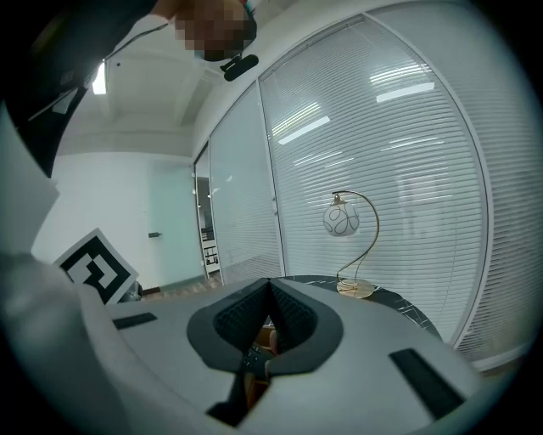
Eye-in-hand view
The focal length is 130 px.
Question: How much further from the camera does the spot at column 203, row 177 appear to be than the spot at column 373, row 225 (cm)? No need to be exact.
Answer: roughly 192 cm

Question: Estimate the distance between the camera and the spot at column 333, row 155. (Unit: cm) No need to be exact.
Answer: roughly 58 cm

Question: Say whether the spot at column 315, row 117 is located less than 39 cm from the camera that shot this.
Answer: nope

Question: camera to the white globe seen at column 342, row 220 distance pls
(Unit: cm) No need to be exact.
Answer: roughly 39 cm

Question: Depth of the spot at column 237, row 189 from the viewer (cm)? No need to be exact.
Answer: roughly 119 cm

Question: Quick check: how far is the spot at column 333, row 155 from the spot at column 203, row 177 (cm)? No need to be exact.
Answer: roughly 254 cm

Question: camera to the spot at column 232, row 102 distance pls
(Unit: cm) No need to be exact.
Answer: roughly 117 cm

